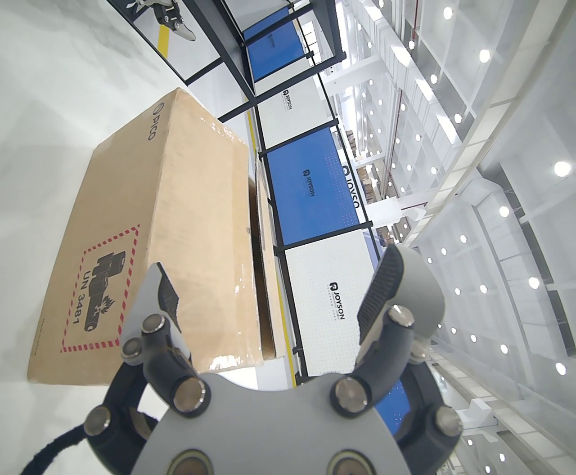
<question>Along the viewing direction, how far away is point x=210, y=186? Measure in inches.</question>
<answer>About 9.8 inches from the camera.</answer>
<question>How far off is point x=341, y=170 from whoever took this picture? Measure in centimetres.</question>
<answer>Around 264.3 centimetres.</answer>
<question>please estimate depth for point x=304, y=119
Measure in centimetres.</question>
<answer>Roughly 282.7 centimetres from the viewpoint.</answer>
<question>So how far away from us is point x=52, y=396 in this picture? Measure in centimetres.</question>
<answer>Somewhere near 20.8 centimetres.</answer>
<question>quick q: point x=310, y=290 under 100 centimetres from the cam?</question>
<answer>Nope</answer>
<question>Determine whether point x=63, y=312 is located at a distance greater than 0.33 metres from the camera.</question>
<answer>Nope</answer>
